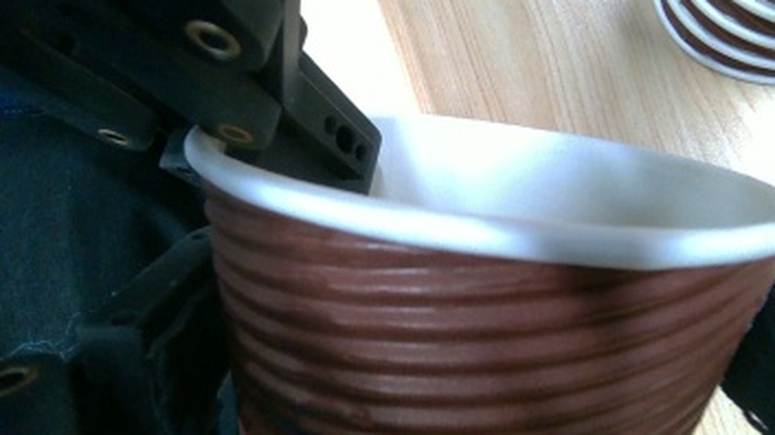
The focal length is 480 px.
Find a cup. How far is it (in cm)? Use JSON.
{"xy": [492, 315], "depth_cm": 5.1}
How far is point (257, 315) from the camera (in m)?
0.061
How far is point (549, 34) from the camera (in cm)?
17.9
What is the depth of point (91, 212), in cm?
22.1
